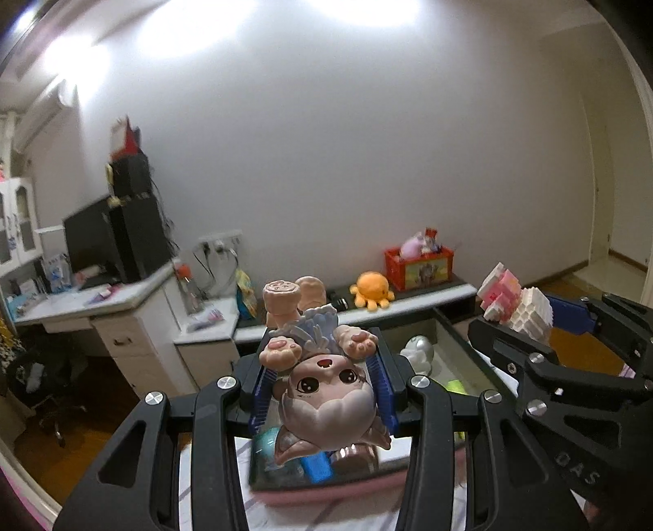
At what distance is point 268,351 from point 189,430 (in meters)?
0.041

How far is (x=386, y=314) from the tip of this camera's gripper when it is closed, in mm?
949

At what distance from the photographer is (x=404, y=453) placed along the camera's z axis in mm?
187

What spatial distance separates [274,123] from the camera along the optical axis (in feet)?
3.490

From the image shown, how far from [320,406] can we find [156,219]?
4.211 ft

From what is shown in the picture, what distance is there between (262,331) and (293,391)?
40.00 inches

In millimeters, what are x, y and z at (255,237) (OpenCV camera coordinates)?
(-326, -159, 1238)

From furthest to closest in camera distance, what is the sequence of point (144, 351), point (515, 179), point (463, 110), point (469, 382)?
point (515, 179), point (463, 110), point (144, 351), point (469, 382)

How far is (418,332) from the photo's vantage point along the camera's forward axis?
37.1 cm

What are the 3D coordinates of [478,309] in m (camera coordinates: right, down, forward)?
(0.801, 0.207, 1.087)

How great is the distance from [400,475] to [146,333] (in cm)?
97.8

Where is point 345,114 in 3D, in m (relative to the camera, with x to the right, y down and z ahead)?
(0.123, -0.767, 1.085)

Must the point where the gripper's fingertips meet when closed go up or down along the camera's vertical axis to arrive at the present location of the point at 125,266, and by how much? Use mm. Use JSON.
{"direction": "up", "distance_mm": 44}

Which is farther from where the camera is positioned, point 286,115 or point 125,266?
point 286,115

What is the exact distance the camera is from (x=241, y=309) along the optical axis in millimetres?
1144

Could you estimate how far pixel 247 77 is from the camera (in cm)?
96.1

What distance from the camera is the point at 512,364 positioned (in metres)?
0.075

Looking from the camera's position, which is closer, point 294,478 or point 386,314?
point 294,478

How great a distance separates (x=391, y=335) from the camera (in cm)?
37.1

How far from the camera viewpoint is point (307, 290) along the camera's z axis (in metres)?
0.110

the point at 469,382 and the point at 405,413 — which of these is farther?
the point at 469,382

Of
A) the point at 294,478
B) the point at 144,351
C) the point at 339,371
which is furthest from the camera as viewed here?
the point at 144,351

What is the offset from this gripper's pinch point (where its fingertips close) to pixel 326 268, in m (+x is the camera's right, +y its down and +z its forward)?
(0.031, -0.037, 1.200)

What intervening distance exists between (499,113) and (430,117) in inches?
24.44

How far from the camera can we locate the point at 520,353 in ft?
0.243

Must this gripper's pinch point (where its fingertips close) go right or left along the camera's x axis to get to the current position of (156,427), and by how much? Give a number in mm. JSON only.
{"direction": "left", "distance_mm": 46}

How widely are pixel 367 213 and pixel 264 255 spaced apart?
0.574 meters
